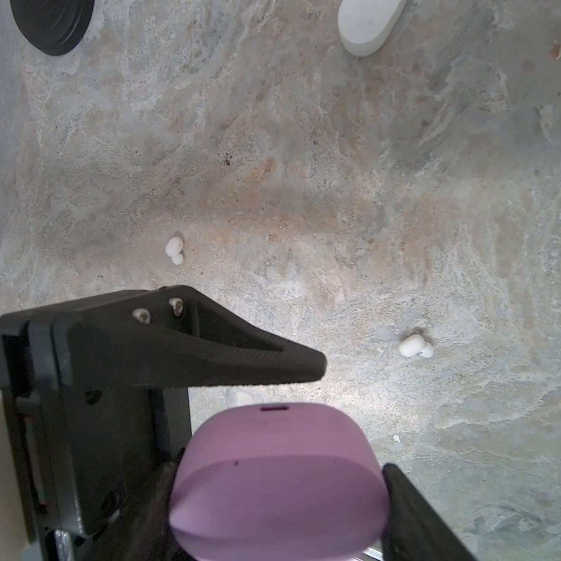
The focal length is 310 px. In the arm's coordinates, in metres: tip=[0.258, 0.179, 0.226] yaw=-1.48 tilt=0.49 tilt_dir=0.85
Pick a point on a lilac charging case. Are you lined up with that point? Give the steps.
Lilac charging case: pixel (276, 465)
Going straight down, the gripper lands at: (276, 477)
Offset right in the image ≈ 0.005 m
Offset up in the image ≈ 0.015 m
Image right, in the arm's axes = (cos(yaw), sin(yaw)) = (cos(-1.48), sin(-1.48)) = (0.091, -0.996)
Image up, in the arm's axes = (-sin(yaw), cos(yaw)) = (0.996, 0.091)
Move = offset right × image right + offset up × image up = 0.005 × (0.091, -0.996) + 0.015 × (0.996, 0.091) = (0.015, -0.004) m
Target = tip + move = (0.258, 0.179) + (0.015, -0.004) = (0.273, 0.175) m
Distance to move = √(0.015² + (-0.004)²) = 0.016 m
Lined up (within 0.02 m)? 0.016 < 0.02, so yes
